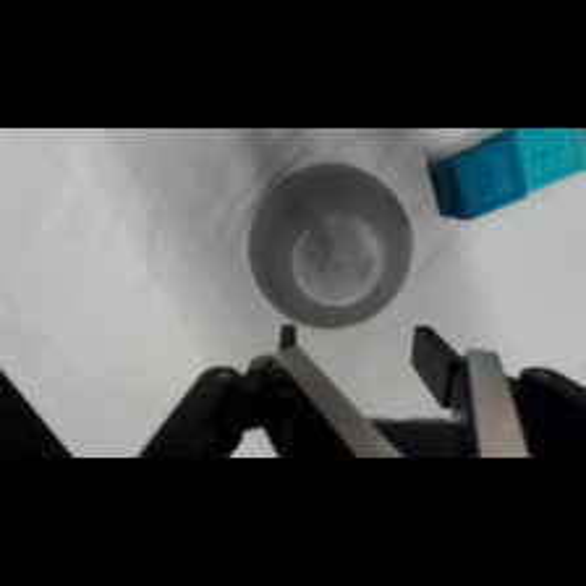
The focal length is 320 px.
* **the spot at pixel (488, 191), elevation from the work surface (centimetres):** 5.0
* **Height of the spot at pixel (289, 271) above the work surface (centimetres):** 6.4
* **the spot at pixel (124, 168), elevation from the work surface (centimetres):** 0.0
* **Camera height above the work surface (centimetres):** 34.9
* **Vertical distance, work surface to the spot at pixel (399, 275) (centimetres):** 4.6
